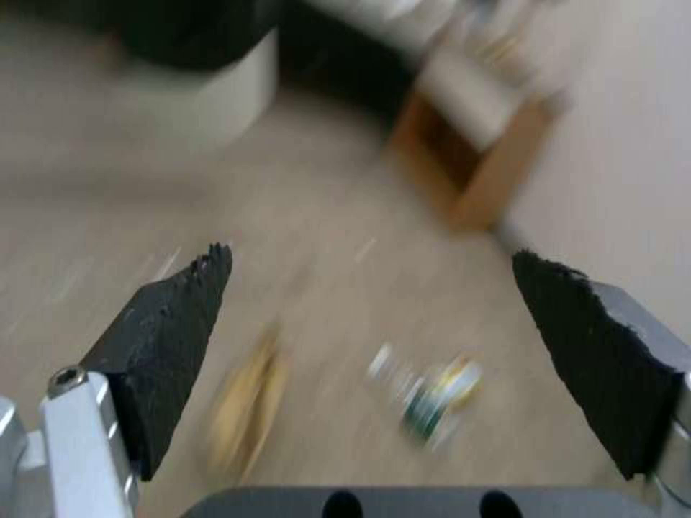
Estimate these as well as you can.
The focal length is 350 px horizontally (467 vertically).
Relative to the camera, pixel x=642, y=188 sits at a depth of 45 inches.
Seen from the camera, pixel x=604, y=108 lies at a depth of 47 inches.
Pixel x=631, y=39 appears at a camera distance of 44 inches.
